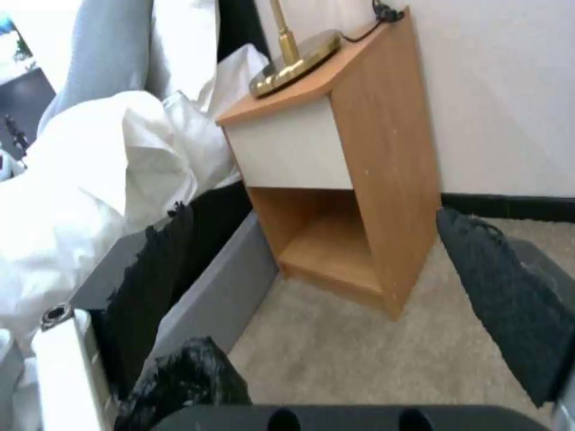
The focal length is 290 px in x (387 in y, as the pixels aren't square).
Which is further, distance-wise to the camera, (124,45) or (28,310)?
(124,45)

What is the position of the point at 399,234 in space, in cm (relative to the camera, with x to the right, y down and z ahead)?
(25.1, 3.3, 66.0)

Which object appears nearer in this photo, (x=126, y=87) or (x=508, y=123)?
(x=508, y=123)

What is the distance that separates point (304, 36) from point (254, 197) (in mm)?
389

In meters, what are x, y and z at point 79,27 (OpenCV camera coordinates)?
(-0.571, -0.386, 0.794)

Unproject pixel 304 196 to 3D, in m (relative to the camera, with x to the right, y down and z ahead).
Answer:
(0.054, -0.047, 0.967)

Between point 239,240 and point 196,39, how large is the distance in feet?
1.480

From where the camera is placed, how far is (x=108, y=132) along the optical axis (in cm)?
55.5

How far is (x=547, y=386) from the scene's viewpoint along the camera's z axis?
74 mm

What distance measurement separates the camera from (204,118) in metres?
0.837

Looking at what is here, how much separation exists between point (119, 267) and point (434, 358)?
2.058 ft

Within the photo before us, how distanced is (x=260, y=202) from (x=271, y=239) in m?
0.097

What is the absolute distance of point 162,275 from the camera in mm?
97

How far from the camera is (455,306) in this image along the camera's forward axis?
62.6cm

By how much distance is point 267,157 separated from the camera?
0.695 meters

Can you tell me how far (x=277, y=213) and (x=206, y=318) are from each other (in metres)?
0.307

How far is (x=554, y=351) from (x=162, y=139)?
2.278 ft

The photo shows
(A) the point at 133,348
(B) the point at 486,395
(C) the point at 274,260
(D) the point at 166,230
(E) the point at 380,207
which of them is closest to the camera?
(A) the point at 133,348

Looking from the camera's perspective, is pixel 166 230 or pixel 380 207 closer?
pixel 166 230

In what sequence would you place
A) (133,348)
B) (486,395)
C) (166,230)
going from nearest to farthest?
(133,348) < (166,230) < (486,395)

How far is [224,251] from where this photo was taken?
0.846 metres

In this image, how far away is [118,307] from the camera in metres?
0.076

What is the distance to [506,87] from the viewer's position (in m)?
0.596
